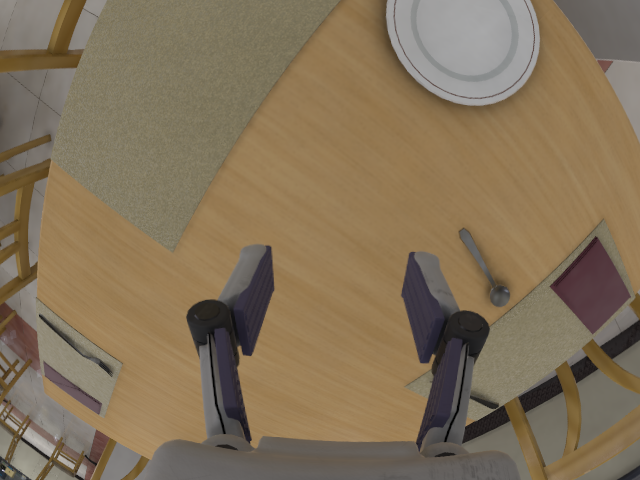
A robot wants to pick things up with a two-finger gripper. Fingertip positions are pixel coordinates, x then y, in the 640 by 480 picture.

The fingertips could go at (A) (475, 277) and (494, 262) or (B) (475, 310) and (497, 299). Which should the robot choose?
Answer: A

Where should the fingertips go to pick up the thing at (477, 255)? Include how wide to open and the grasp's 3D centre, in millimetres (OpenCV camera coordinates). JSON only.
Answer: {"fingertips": [[476, 280], [498, 267]], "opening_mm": 29, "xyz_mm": [188, 38, 327]}

